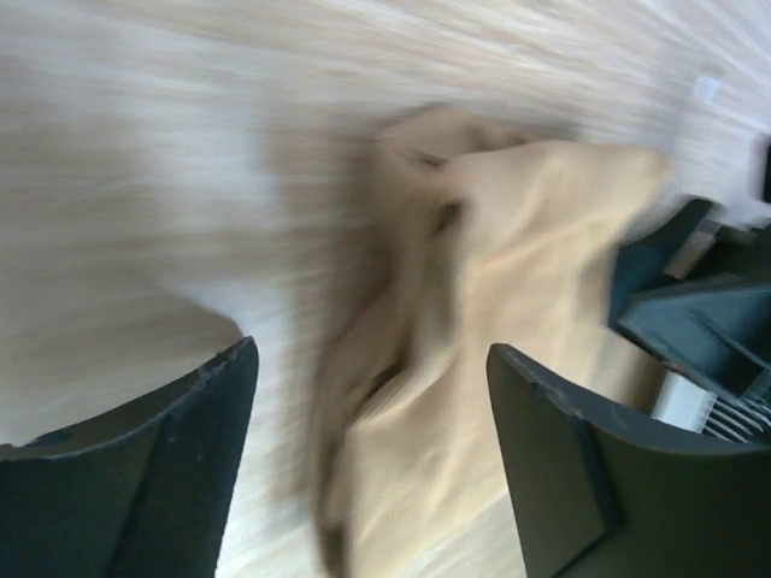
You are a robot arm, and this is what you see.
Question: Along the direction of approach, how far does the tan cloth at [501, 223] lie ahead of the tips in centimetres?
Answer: 3.8

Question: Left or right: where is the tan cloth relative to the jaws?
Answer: right

